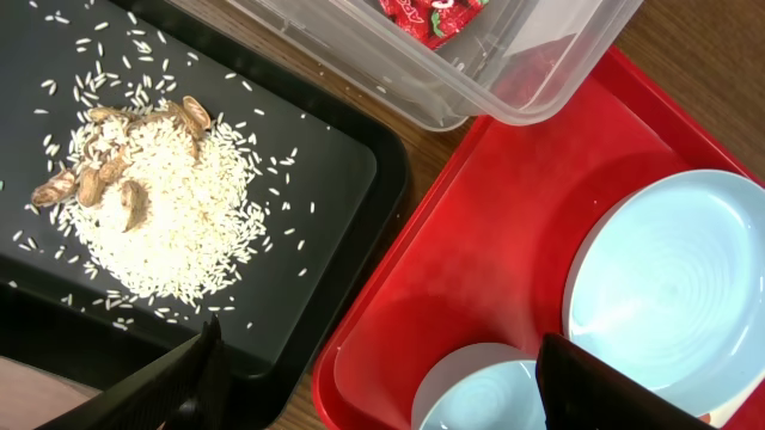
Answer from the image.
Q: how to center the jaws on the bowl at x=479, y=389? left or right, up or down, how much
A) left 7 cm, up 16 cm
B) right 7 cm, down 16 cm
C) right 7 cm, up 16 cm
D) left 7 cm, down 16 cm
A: B
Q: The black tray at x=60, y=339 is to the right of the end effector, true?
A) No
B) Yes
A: A
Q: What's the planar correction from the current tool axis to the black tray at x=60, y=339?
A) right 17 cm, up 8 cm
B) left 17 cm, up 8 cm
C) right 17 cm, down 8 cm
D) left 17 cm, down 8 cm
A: D
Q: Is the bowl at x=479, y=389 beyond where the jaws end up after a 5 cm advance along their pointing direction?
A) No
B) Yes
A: B
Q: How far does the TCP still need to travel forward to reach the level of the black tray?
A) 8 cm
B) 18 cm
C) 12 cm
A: A
